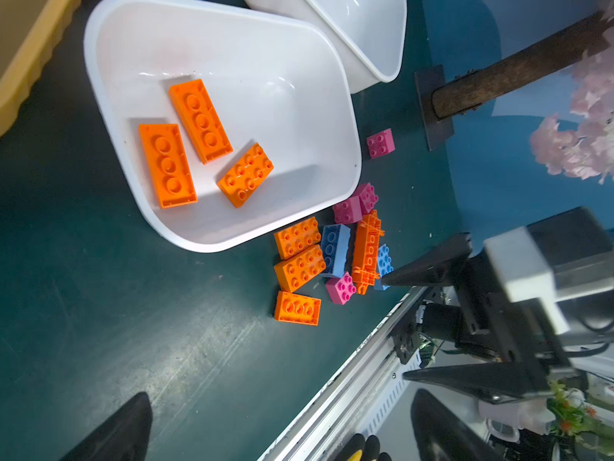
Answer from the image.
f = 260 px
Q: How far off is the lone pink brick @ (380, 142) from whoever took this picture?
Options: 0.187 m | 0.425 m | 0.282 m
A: 0.425 m
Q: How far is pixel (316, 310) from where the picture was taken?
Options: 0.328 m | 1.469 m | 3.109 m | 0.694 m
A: 0.328 m
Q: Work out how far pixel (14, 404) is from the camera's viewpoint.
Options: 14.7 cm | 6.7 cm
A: 14.7 cm
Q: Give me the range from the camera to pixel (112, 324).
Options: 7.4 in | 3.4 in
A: 7.4 in
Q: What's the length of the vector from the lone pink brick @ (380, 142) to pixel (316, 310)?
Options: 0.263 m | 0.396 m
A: 0.263 m
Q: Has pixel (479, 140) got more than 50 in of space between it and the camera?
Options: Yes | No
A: No
